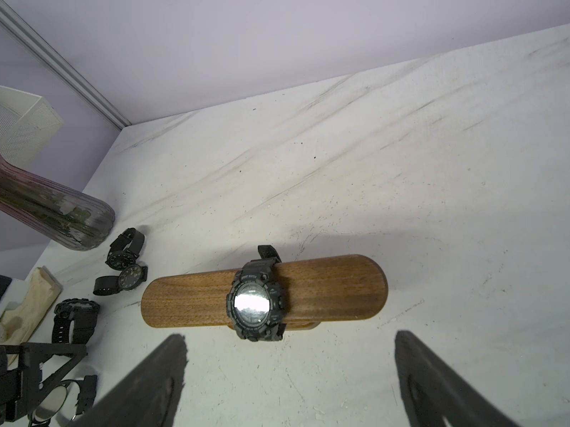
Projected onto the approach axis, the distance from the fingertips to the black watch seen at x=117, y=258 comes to 0.261 meters.
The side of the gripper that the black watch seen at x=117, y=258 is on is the left.
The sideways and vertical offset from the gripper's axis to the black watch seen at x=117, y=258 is 0.290 meters left and 0.163 meters down.
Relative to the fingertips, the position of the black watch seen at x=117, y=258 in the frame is higher.
